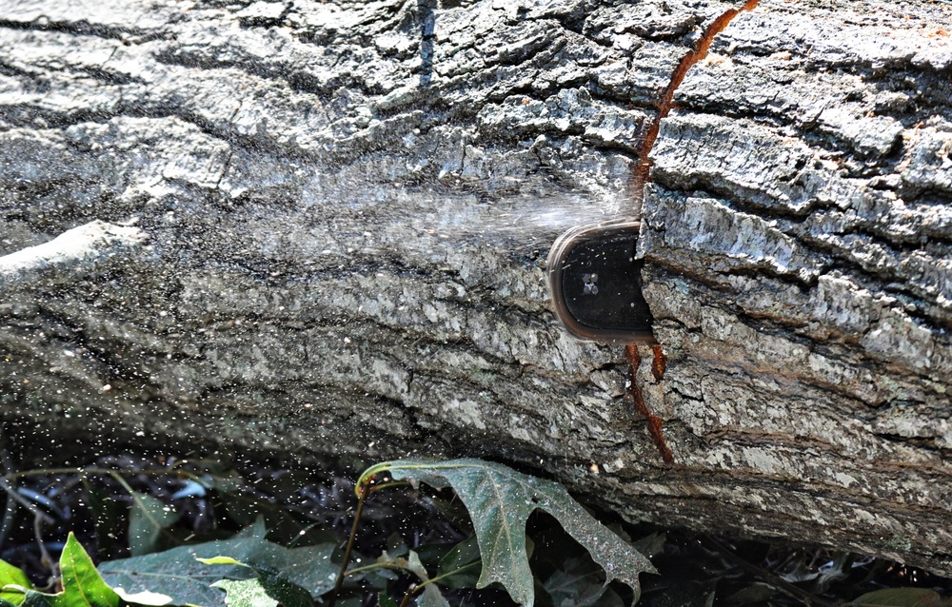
From the image, the width of the green leaf at x=148, y=522 is estimated at 45 millimetres.
Along the camera's viewing axis, the green leaf at x=148, y=522 is 874 millimetres out.
